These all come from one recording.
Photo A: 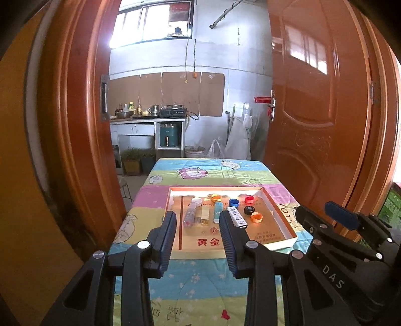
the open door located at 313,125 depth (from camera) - 60.5cm.
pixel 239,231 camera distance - 9.2cm.
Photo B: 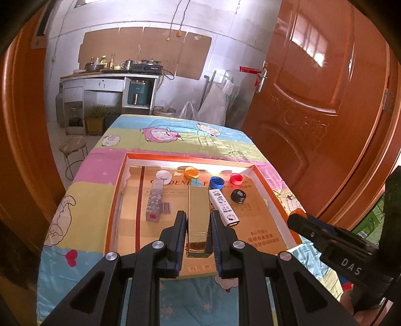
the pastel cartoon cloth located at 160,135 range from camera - 44.4cm.
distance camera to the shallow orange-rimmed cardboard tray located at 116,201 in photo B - 20.4cm.
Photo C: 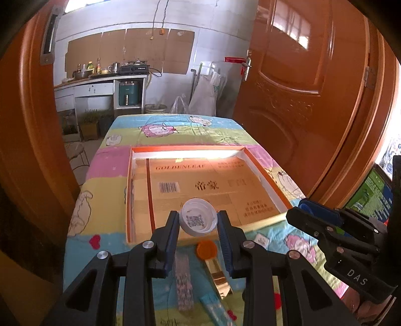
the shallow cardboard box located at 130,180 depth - 26.6cm.
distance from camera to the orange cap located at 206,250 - 20.1cm.
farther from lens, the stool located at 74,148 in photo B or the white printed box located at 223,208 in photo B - The stool.
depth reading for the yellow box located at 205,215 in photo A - 36.4cm.
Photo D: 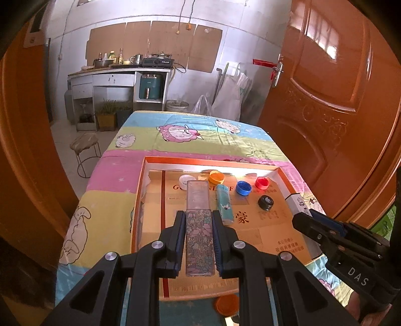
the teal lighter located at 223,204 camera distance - 23.5cm.
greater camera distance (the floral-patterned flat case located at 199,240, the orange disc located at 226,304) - The orange disc.
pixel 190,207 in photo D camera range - 11.8cm.
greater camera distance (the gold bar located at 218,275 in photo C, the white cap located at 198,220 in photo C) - The gold bar.
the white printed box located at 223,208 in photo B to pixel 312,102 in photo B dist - 66.8cm.
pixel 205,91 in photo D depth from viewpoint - 180.3cm.
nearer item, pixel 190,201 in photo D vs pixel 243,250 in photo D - Pixel 243,250 in photo D.
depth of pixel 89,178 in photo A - 23.4cm.
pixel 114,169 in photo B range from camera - 28.1cm.
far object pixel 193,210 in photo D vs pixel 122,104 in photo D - Pixel 122,104 in photo D.
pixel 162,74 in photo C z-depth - 165.3cm.
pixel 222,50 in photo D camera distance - 148.1cm.
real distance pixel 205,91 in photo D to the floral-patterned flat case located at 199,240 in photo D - 205.4cm.
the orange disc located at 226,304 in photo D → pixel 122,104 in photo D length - 197.3cm.
